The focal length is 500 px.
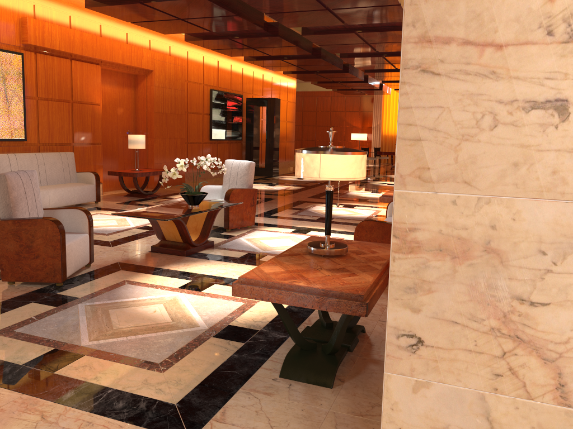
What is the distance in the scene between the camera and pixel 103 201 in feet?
30.7

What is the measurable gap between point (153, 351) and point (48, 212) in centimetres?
240

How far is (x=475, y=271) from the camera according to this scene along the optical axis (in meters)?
1.48

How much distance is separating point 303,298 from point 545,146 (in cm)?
143

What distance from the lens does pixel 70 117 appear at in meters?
9.33

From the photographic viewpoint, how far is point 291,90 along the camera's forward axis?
65.8 feet

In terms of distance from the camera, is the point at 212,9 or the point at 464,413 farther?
the point at 212,9

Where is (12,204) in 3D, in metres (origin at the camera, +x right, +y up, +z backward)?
(-2.37, -0.08, -4.28)

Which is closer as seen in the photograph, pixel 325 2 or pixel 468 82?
pixel 468 82

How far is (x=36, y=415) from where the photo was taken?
7.75 feet

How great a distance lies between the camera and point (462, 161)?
1460mm

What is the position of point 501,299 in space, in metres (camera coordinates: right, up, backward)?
(0.63, -0.31, -1.46)

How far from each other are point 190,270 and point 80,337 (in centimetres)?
170

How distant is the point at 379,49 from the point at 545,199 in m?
10.2

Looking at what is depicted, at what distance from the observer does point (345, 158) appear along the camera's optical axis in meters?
2.93

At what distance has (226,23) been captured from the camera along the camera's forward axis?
8.73 metres

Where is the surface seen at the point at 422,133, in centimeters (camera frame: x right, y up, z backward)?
(41, 19, -149)

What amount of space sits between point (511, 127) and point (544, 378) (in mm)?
734

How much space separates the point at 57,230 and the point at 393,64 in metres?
11.0

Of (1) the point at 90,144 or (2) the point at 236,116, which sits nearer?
(1) the point at 90,144

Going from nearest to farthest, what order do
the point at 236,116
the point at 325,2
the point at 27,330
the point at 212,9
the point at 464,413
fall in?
the point at 464,413 < the point at 27,330 < the point at 325,2 < the point at 212,9 < the point at 236,116

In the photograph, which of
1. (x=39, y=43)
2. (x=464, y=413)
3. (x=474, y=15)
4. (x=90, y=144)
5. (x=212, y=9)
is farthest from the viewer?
(x=90, y=144)

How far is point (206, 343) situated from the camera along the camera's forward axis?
127 inches
